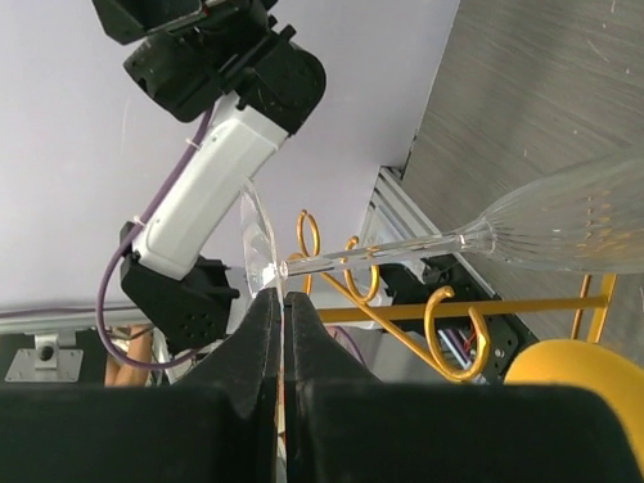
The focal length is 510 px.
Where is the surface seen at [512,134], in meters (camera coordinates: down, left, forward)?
(-0.128, -0.226, 0.613)

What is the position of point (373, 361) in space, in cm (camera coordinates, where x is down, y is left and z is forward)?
(22.4, -9.5, 95.1)

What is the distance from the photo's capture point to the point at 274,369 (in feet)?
0.281

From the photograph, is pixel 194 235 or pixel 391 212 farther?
pixel 391 212

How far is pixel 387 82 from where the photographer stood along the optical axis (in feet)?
2.627

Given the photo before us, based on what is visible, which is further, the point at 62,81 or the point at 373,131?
the point at 373,131

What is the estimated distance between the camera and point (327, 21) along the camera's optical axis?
27.98 inches

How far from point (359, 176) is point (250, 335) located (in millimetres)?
805

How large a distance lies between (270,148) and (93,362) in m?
0.647

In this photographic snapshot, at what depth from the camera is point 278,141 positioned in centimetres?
44.4

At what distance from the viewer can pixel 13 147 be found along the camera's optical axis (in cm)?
65.8

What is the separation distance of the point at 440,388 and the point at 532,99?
2.027ft

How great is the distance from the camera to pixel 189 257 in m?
0.475

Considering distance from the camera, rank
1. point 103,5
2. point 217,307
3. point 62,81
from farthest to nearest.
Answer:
point 62,81
point 217,307
point 103,5

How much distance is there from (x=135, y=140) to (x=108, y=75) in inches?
3.93

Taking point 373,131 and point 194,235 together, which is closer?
point 194,235

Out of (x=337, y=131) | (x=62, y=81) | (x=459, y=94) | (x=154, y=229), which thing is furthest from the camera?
(x=337, y=131)

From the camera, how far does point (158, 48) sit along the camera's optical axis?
378mm

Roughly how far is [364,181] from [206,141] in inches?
19.75

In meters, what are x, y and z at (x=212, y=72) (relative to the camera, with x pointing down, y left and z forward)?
(-0.136, 0.088, 0.401)

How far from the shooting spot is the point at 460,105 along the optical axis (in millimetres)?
700

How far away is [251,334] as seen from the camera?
0.103 metres

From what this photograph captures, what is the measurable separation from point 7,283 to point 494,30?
0.803 m
